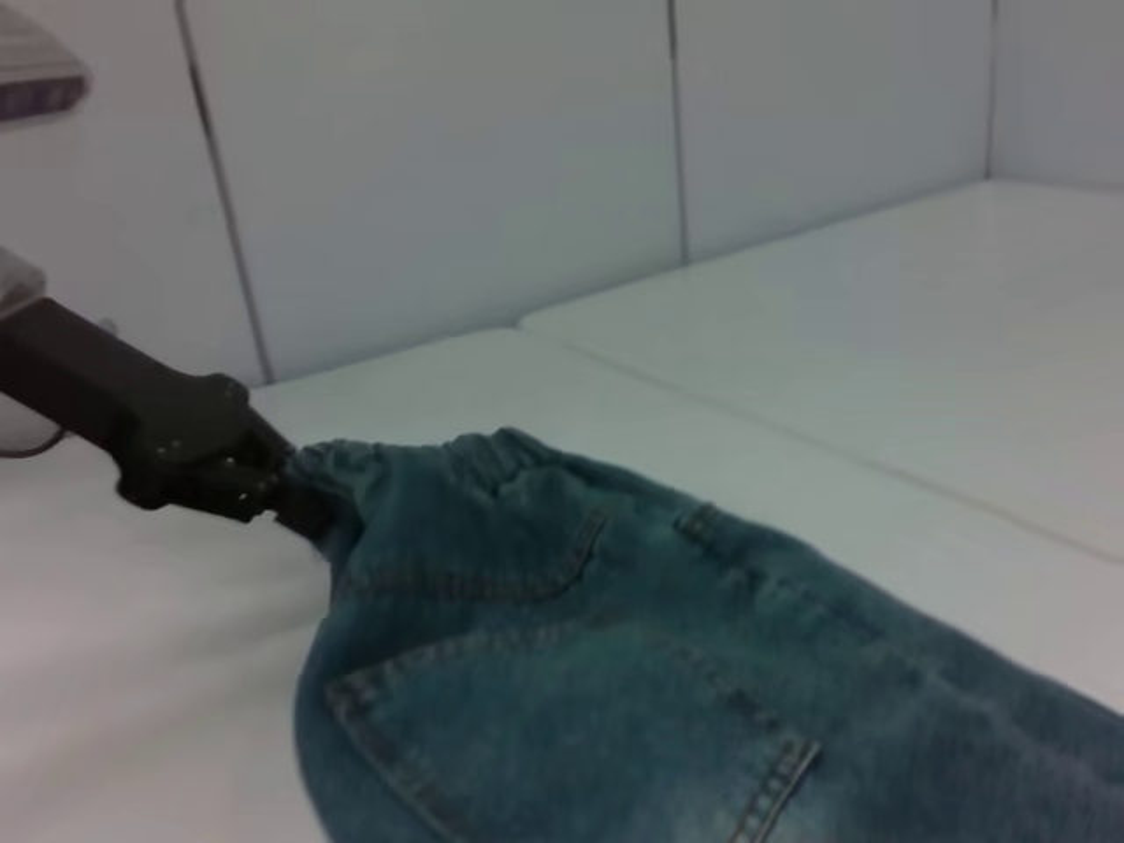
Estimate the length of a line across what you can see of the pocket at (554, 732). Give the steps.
Real span ≈ 15.7 cm
Endpoints: (346, 732), (792, 732)
Span in pixels = 792 - 346 = 446 px
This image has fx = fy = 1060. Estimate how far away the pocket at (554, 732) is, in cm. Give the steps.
Depth = focal length · real span / span in pixels = 1060 · 15.7 / 446 = 37.3 cm
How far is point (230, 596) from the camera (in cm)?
50.2
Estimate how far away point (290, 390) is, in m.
0.77
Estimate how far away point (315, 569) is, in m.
0.52
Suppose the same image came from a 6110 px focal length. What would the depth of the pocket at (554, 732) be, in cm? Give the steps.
Depth = focal length · real span / span in pixels = 6110 · 15.7 / 446 = 215.1 cm
